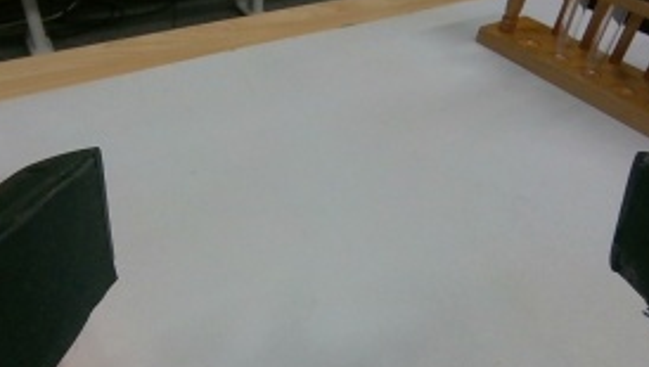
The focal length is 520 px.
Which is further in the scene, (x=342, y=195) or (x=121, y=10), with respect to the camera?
(x=121, y=10)

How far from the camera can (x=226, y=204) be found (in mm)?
288

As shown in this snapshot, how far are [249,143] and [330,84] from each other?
9.8 cm

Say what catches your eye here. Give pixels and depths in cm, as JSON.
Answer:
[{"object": "wooden rack", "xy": [640, 72], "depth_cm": 42.8}]

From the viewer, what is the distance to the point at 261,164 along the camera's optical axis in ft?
1.043

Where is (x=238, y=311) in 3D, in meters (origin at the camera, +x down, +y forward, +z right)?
(0.058, 0.238, -0.040)

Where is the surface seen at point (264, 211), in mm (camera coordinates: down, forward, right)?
(15, 287, -34)

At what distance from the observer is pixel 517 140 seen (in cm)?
36.3

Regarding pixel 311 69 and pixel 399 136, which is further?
pixel 311 69

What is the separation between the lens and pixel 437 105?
1.270 feet

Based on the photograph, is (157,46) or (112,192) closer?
(112,192)

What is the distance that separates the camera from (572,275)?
0.274m

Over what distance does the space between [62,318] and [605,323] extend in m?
0.253

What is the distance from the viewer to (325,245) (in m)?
0.273

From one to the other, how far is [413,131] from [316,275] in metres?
0.146

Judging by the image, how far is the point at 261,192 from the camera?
0.298 m

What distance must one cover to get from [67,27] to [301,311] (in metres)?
1.825

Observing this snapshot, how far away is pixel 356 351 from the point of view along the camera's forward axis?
0.229m
